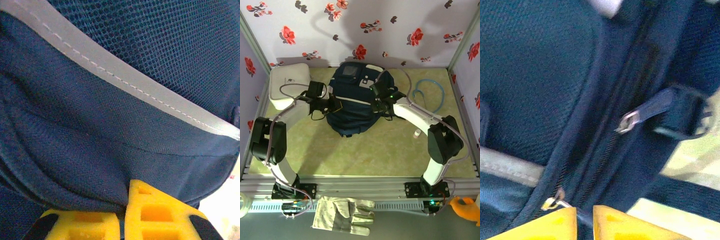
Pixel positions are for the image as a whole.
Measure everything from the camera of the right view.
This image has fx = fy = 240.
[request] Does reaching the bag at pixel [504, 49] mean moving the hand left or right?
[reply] Left
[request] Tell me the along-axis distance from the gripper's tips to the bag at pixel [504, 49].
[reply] About 5.0 cm
